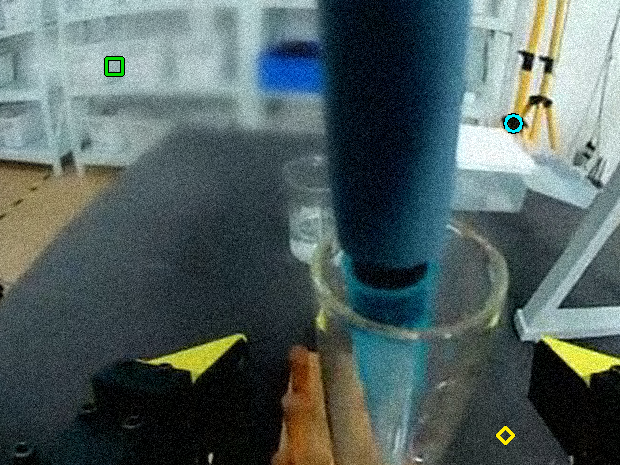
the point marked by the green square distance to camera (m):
1.88
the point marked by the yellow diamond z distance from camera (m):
0.21
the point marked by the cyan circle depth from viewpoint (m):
1.46
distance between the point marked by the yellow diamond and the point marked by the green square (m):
2.31
